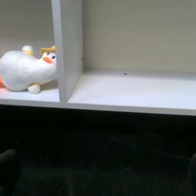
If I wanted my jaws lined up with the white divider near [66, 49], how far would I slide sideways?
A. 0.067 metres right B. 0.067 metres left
B
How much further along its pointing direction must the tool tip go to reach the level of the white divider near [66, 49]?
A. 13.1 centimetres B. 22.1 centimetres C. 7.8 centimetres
B
